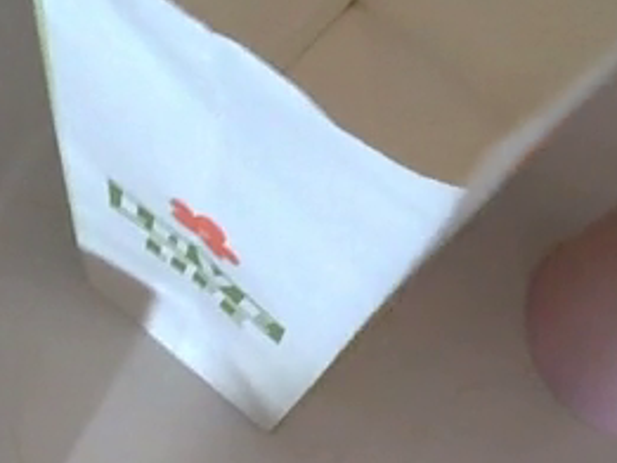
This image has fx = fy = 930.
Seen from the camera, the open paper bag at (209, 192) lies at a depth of 23.9 cm.
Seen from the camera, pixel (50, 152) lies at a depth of 43.6 cm.
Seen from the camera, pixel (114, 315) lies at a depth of 41.6 cm.
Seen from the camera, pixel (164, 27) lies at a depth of 18.1 cm.
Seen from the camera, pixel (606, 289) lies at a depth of 37.6 cm.
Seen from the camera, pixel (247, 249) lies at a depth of 25.3 cm.
